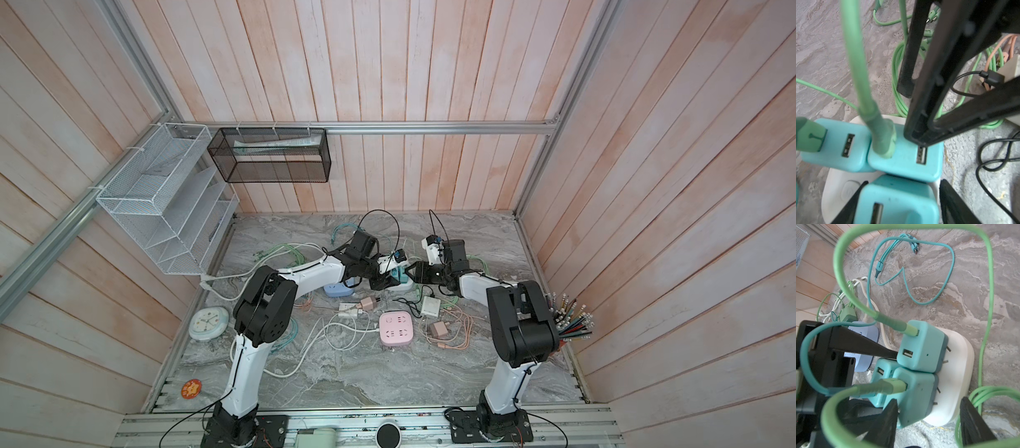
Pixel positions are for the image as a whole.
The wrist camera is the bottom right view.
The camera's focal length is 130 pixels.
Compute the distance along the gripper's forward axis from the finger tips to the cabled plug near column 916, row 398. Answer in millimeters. Counting only the direction the gripper points, the cabled plug near column 916, row 398 is ahead of the jaw tips by 7 millimeters.
